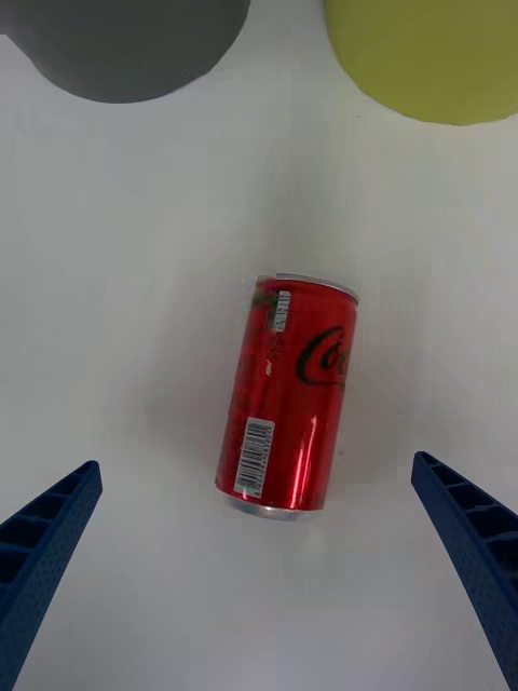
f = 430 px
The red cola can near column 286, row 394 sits 18 cm from the camera.
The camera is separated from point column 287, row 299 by 19 cm.
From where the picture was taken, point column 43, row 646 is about 22 cm away.
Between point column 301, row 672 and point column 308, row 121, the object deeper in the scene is point column 308, row 121.
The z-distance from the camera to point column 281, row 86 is 26 cm.
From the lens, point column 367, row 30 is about 21 cm away.
